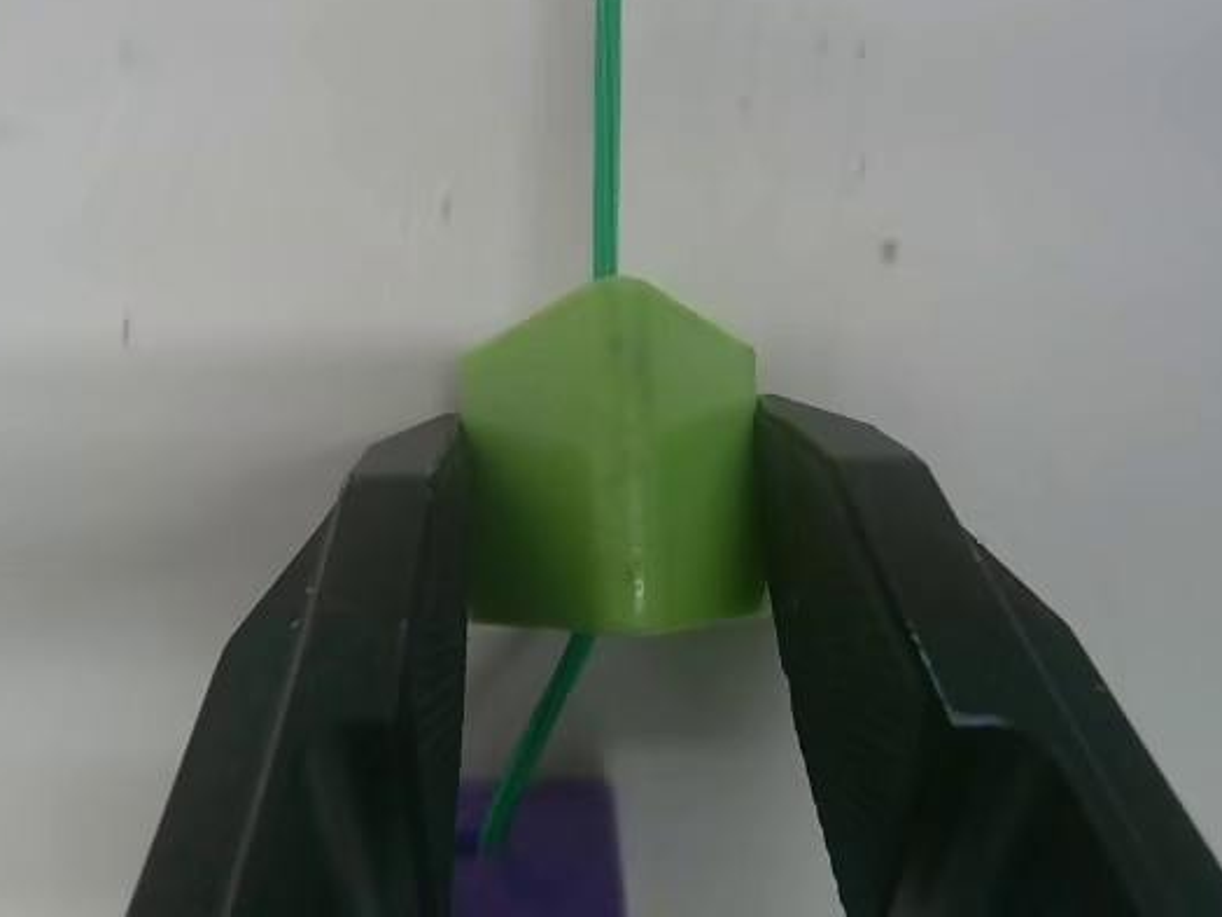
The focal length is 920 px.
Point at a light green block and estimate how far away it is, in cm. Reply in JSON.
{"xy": [609, 451], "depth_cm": 8.3}
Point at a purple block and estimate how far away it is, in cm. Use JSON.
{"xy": [544, 838], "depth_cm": 9.0}
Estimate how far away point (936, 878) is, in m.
0.06
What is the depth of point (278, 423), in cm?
10.4
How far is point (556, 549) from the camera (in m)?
0.09
